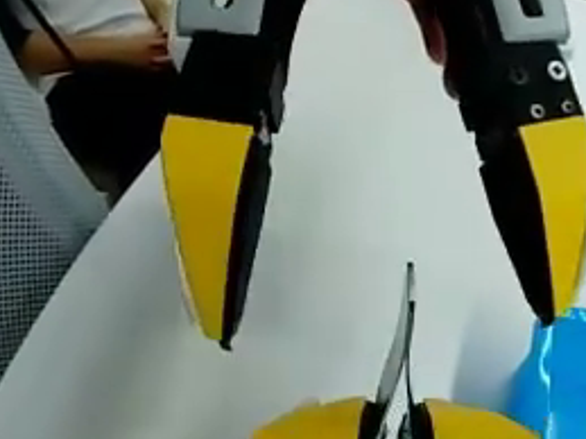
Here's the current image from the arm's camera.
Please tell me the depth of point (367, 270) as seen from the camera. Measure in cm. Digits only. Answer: 25.3
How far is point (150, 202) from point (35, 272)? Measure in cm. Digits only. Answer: 8.7
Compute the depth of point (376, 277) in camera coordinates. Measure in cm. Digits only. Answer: 25.1
